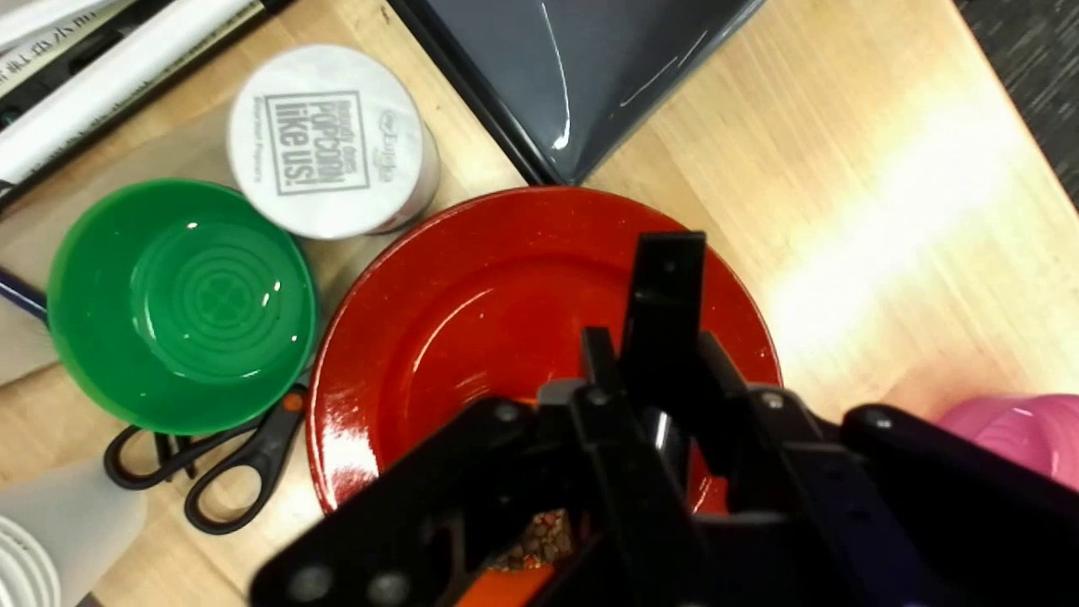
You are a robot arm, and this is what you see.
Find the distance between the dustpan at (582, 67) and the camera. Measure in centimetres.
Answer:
33.3 cm
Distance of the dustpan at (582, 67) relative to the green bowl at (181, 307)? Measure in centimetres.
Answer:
24.7 cm
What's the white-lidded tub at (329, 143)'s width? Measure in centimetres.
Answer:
7.8 cm
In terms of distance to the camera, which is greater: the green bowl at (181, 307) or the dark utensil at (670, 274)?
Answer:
The green bowl
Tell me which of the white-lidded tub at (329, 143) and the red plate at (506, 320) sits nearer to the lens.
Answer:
The white-lidded tub
